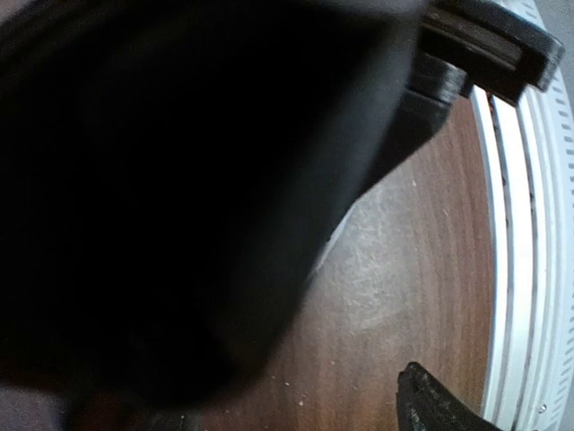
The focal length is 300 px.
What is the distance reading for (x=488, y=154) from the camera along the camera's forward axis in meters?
0.17

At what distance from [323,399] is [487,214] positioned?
0.15 metres

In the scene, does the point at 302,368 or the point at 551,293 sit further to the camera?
the point at 551,293

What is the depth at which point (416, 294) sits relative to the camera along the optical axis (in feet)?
0.52

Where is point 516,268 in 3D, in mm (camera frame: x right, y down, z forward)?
(154, 30, 171)

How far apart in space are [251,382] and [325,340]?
0.05 meters

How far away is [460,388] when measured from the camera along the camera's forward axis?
0.17m

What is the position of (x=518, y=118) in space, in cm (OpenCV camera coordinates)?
(16.5, -7.7, 17.1)

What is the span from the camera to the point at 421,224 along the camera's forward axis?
15.9 cm

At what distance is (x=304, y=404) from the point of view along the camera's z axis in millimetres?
150

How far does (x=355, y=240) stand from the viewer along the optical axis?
0.501 ft

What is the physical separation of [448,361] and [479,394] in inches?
2.05

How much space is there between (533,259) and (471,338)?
7.7 cm

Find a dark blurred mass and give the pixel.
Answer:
(178,198)

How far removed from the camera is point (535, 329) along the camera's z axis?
0.18 meters

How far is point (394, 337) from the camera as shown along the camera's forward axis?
0.515 ft
